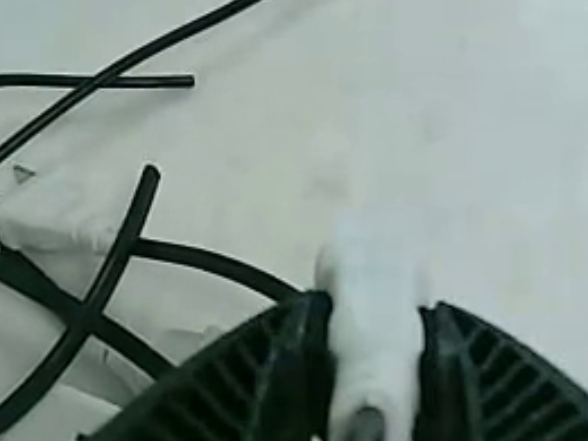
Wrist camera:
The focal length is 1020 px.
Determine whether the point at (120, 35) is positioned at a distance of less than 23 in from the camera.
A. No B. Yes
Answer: B.
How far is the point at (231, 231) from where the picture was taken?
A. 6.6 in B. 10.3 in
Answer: B.
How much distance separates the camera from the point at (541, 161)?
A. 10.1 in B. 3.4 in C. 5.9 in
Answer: A.
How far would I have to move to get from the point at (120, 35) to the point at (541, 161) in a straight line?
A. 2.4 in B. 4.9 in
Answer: B.
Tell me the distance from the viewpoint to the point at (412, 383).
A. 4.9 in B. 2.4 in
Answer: A.
